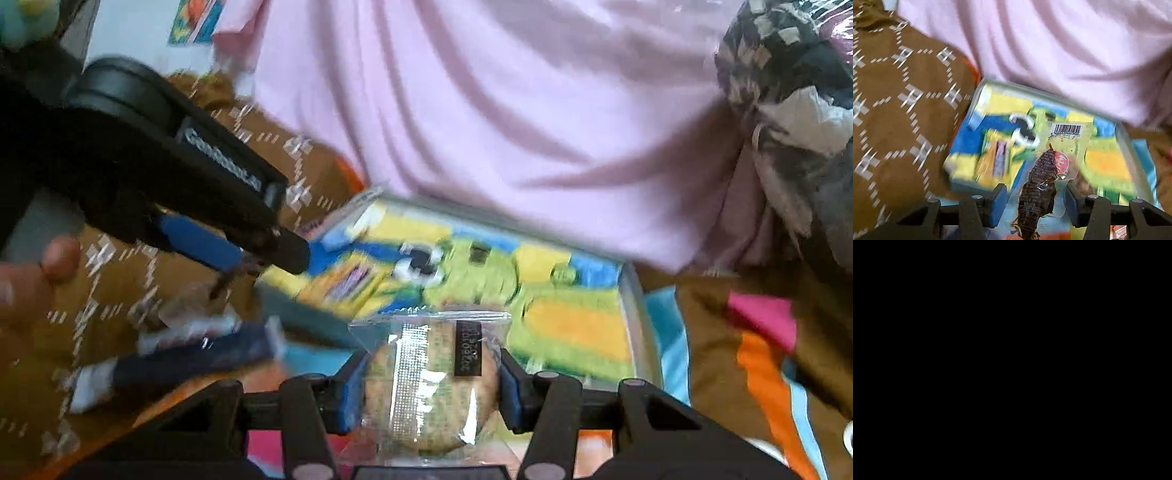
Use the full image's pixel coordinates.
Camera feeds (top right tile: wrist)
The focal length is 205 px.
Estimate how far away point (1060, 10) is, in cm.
38.4
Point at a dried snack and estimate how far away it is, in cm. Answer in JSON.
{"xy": [1037, 194], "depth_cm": 14.4}
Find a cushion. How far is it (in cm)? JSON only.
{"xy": [869, 114], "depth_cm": 18.5}
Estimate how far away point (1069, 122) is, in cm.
44.4
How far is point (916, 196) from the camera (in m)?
0.21
